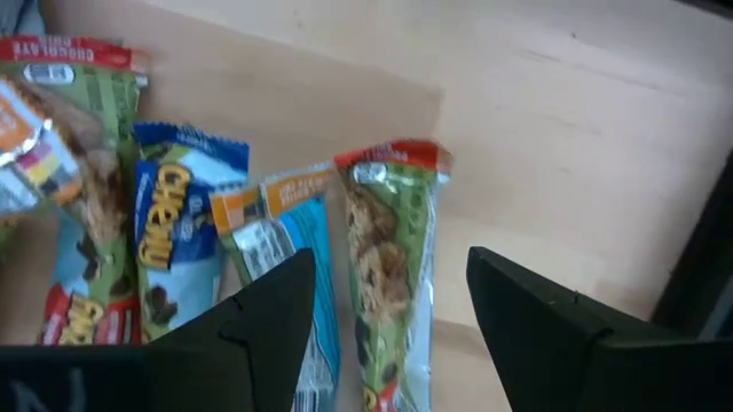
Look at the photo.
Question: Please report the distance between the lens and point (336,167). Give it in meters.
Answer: 0.137 m.

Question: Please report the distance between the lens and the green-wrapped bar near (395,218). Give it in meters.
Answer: 0.127 m.

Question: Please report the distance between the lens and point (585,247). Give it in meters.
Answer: 0.150 m.

